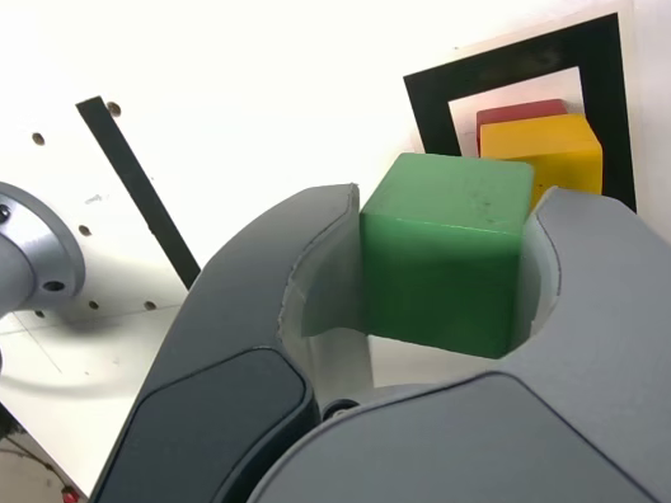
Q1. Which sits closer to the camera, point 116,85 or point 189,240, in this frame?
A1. point 116,85

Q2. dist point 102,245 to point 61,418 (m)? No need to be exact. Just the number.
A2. 0.24

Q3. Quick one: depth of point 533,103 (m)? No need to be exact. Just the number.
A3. 0.23

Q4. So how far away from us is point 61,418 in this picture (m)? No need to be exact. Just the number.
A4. 0.49

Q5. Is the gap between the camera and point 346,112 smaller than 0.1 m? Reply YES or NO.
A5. NO.

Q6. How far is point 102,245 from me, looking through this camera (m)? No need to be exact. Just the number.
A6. 0.35

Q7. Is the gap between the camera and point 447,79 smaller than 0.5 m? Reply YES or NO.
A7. YES.

